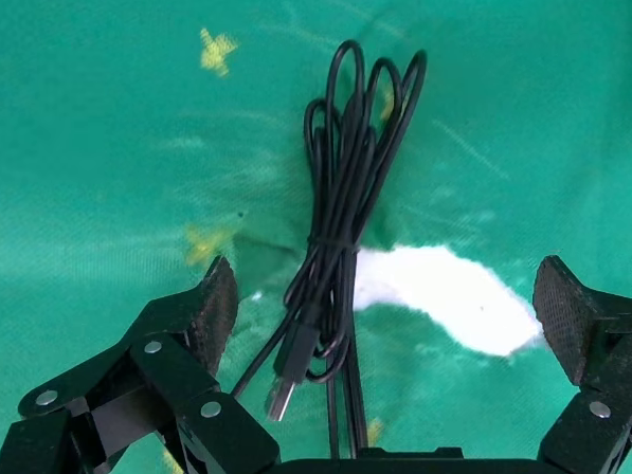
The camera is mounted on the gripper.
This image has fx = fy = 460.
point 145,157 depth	5.6 in
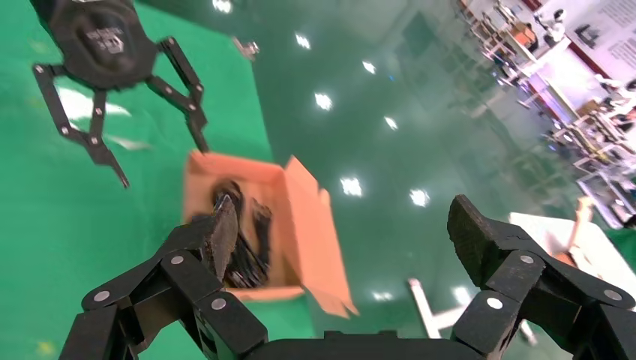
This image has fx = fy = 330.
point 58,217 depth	16.4 in
